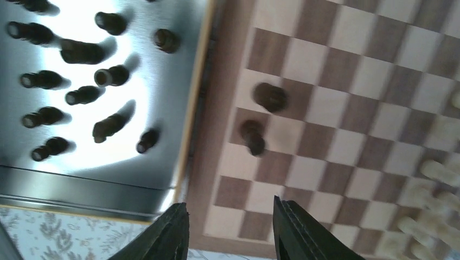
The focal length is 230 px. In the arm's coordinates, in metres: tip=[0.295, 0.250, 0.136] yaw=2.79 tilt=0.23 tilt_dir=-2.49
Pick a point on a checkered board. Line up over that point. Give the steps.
Checkered board: at (359, 57)
Spot straight below the gripper: (221, 142)
Gap right in the image ~ 0.112 m
Gap up in the image ~ 0.068 m
Image right, in the arm's axes = (cos(yaw), sin(yaw)) = (cos(2.79), sin(2.79)) = (-0.939, 0.344)
Image up, in the arm's axes = (-sin(yaw), cos(yaw)) = (-0.344, -0.939)
Move = gap right * image right + gap up * image up = 0.112 * (-0.939, 0.344) + 0.068 * (-0.344, -0.939) = (-0.129, -0.025) m
Target = tip + move = (0.295, 0.250) + (-0.129, -0.025) = (0.166, 0.225) m
Length of the move = sqrt((-0.129)**2 + (-0.025)**2) = 0.131 m
Lined up to begin with (within 0.02 m)? 0.131 >= 0.02, so no
